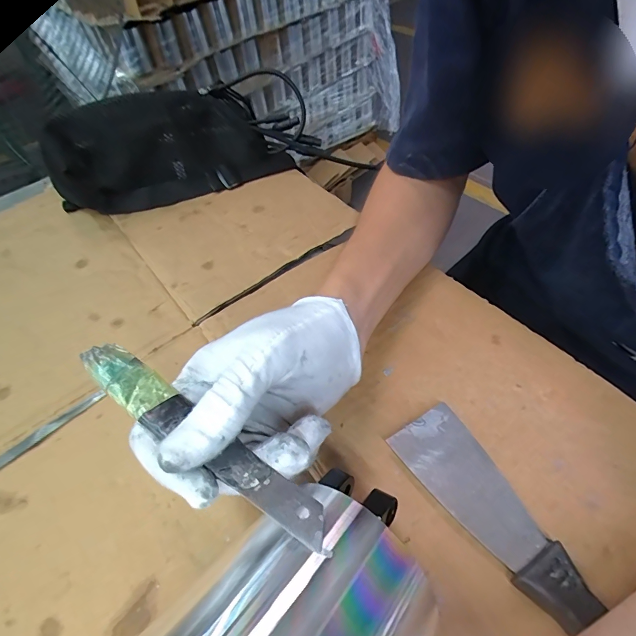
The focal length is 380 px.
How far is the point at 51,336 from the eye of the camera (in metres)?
0.328

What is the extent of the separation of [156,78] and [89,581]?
1.542m

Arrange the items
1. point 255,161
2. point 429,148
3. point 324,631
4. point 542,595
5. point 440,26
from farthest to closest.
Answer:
1. point 255,161
2. point 429,148
3. point 440,26
4. point 542,595
5. point 324,631

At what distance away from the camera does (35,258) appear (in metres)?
0.392

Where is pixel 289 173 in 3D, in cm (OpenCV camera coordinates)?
(-3.3, -17.2, 45.3)

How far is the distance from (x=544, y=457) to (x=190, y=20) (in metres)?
1.550

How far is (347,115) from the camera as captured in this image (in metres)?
1.888

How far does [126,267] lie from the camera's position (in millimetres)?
378

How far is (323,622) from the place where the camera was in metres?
0.140

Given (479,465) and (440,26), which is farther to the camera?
(440,26)

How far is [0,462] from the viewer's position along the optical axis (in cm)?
26.1

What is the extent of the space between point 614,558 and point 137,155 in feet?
1.654

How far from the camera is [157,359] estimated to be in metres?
0.307

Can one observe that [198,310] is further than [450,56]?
Yes

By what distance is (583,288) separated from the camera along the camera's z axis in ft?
0.922

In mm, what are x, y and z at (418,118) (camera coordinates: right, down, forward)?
(80, -158, 300)

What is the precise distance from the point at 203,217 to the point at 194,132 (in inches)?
3.93

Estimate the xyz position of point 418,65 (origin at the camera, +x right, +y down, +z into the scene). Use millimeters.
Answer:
(79, -198, 299)

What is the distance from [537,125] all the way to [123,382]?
305 mm

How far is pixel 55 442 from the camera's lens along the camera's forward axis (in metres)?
0.268

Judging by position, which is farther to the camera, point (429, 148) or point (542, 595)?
point (429, 148)

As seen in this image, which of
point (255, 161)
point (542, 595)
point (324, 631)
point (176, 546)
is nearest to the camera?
point (324, 631)

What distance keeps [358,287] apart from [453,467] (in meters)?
0.125
